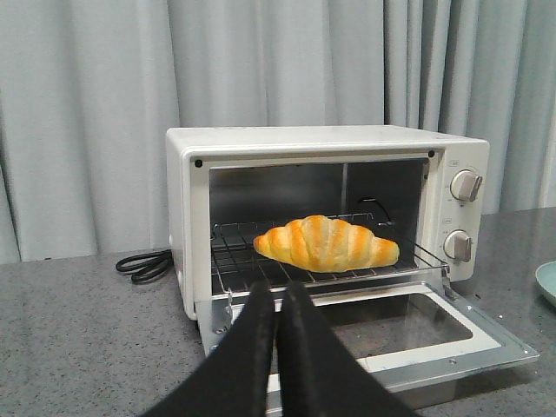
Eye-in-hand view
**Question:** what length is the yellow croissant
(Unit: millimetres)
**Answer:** 157 millimeters

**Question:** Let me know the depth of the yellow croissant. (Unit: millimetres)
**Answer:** 440 millimeters

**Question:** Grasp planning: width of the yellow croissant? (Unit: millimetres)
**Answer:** 57 millimeters

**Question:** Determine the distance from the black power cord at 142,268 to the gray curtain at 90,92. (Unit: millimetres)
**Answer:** 281 millimeters

